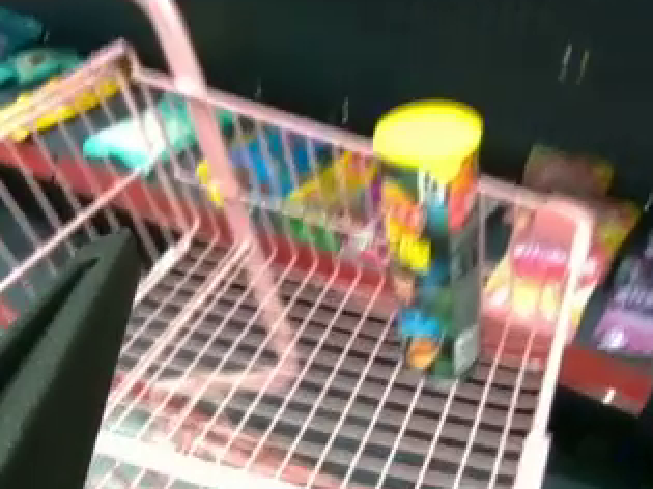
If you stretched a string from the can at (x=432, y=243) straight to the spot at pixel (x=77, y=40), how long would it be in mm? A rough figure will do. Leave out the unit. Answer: 1018
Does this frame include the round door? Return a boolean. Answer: false
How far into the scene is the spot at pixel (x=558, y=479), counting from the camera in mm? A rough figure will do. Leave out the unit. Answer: 974
